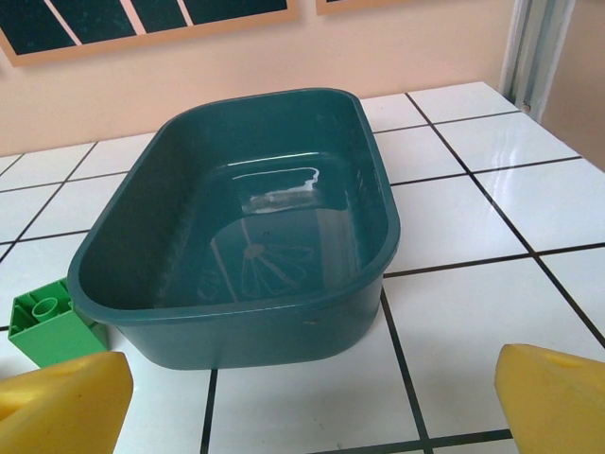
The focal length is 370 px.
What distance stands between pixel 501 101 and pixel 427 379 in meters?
0.35

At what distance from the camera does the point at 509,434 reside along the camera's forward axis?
0.523 ft

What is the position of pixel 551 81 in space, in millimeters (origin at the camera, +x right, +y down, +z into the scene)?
(278, -166, 412)

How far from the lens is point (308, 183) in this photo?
33.1 cm

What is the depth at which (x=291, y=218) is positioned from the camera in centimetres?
29.6

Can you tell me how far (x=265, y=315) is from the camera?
0.16m

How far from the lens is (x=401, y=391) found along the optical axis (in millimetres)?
180

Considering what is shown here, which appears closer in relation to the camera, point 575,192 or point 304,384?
point 304,384

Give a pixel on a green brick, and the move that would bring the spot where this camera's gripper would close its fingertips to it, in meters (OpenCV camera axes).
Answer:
[47,326], offset (-0.132, 0.014, 0.096)

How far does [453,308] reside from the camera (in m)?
0.21

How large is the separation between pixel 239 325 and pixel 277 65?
1.186 ft

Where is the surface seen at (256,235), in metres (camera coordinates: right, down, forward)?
(-0.035, 0.003, 0.286)

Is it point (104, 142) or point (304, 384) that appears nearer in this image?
point (304, 384)

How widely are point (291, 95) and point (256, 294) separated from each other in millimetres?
185

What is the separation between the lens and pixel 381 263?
16.1cm

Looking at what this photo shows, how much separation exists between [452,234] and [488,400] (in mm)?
118

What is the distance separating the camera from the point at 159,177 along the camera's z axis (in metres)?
0.28
